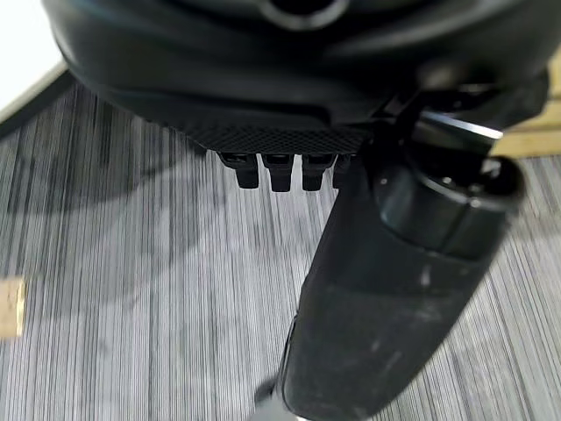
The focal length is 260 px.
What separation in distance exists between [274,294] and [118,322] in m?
0.343

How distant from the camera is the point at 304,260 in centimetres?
62.7

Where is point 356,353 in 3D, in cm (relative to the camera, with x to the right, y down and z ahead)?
(1.6, 3.5, 7.0)

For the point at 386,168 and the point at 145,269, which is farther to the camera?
the point at 145,269

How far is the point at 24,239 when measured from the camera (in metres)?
0.620

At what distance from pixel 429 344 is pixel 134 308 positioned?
26.42 inches

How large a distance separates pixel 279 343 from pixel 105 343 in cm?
37.0

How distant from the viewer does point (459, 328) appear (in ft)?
1.972

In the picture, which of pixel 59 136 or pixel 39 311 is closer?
pixel 39 311

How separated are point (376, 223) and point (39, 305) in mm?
806

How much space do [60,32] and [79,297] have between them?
727mm

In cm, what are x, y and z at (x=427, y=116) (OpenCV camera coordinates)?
(2.5, -2.0, 5.1)

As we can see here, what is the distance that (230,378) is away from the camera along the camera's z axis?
0.556 metres

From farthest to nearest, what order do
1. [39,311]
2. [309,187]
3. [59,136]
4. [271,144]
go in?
1. [59,136]
2. [39,311]
3. [309,187]
4. [271,144]

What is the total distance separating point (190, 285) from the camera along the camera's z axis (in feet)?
1.988

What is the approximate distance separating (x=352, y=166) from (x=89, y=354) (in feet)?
2.398

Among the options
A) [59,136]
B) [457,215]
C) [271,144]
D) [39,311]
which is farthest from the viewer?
[59,136]

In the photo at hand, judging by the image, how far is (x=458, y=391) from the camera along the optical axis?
56.5cm

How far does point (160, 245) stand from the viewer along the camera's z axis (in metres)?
0.630

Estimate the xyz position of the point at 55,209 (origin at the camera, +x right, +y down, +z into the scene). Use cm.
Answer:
(-57.8, -2.9, 64.4)

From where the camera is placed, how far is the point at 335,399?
83 millimetres

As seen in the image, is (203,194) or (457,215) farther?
(203,194)

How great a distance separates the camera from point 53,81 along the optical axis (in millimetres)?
278
